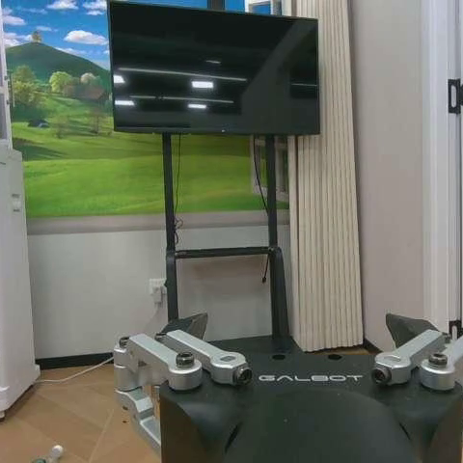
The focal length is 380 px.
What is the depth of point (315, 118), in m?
1.857
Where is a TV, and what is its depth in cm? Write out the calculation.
Location: (214, 68)
Opposite edges: (111, 67), (318, 72)
Size in pixels = √((318 − 111)² + (72 − 67)²) = 207 px
True size ≈ 94.5 cm
Depth = focal length × true size ÷ size in pixels = 380 × 94.5 ÷ 207 = 173.5 cm
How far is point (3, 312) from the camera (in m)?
1.382
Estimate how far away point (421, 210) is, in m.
1.500
